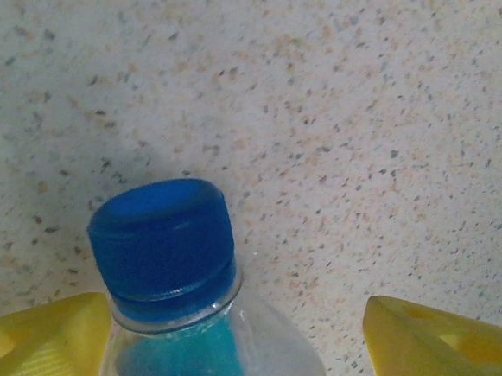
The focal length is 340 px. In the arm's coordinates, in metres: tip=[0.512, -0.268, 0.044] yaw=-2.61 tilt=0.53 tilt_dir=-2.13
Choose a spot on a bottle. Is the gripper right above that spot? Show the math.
Bottle: pixel (194, 335)
Spot straight below the gripper: (231, 307)
Gap right in the image ~ -0.011 m
Gap up in the image ~ -0.005 m
Image right, in the arm's axes = (cos(yaw), sin(yaw)) = (cos(-2.61), sin(-2.61)) = (-0.862, -0.507)
Image up, in the arm's axes = (-sin(yaw), cos(yaw)) = (0.507, -0.862)
Move = gap right * image right + gap up * image up = -0.011 * (-0.862, -0.507) + (-0.005) * (0.507, -0.862) = (0.007, 0.010) m
New position = tip + move = (0.512, -0.268) + (0.007, 0.010) = (0.519, -0.258) m
Length of the move = sqrt(0.007**2 + 0.010**2) = 0.012 m
Lined up (within 0.02 m)? 0.012 < 0.02, so yes
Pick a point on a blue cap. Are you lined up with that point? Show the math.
Blue cap: pixel (162, 243)
Spot straight below the gripper: (231, 307)
Gap right in the image ~ -0.019 m
Gap up in the image ~ 0.024 m
Image right, in the arm's axes = (cos(yaw), sin(yaw)) = (cos(-2.61), sin(-2.61)) = (-0.862, -0.507)
Image up, in the arm's axes = (-sin(yaw), cos(yaw)) = (0.507, -0.862)
Move = gap right * image right + gap up * image up = -0.019 * (-0.862, -0.507) + 0.024 * (0.507, -0.862) = (0.029, -0.011) m
New position = tip + move = (0.512, -0.268) + (0.029, -0.011) = (0.541, -0.279) m
Length of the move = sqrt(0.029**2 + (-0.011)**2) = 0.031 m
Lined up (within 0.02 m)? 0.031 >= 0.02, so no
